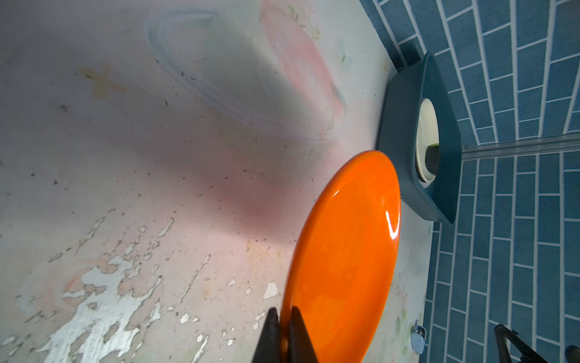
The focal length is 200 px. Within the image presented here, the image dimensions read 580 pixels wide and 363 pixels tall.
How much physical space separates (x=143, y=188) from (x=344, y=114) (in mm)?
295

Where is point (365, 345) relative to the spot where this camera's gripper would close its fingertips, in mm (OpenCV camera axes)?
(64, 52, 59)

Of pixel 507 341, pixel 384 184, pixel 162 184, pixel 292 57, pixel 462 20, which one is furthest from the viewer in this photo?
pixel 462 20

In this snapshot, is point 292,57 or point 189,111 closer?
point 189,111

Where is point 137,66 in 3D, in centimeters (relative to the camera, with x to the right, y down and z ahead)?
(-11.0, -9.4, 15.4)

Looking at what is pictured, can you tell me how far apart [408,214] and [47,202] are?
61.5 cm

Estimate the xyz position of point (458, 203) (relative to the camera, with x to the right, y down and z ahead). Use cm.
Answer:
(60.4, 1.5, 69.3)

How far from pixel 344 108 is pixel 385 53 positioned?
19.8 centimetres

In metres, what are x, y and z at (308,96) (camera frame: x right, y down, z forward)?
(0.036, -0.129, 0.275)

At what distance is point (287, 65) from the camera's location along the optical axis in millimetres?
250

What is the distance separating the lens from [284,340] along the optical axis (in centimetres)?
7.8

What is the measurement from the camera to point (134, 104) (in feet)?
0.50

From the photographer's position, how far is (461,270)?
25.20 inches

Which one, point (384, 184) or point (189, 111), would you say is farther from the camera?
point (189, 111)

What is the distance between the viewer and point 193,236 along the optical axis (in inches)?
7.18

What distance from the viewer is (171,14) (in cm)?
16.8

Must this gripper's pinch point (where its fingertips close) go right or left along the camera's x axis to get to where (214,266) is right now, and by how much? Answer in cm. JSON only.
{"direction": "left", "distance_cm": 6.4}

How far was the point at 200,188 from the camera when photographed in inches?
7.30

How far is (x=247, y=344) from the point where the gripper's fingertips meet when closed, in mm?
163

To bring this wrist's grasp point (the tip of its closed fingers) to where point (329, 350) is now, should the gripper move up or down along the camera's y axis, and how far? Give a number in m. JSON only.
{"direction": "down", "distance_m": 0.043}

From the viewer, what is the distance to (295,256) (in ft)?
0.26

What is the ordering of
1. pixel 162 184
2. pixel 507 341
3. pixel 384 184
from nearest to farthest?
pixel 384 184 < pixel 162 184 < pixel 507 341

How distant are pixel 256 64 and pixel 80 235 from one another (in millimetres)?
210

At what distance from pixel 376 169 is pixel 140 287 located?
0.19 metres

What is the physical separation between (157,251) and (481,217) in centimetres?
87.2

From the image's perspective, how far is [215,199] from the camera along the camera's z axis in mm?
195
